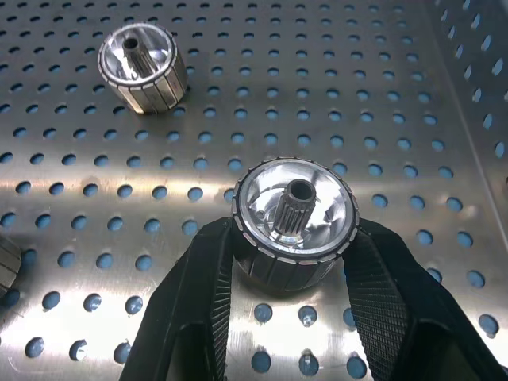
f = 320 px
- I'd like the distance from the camera to the metal roller at <140, 61>. Reply in plain English.
- Approximately 0.136 meters.
- What gripper opening do I need for the metal roller at <140, 61>? Reply in plain English.
- Approximately 0.034 meters.
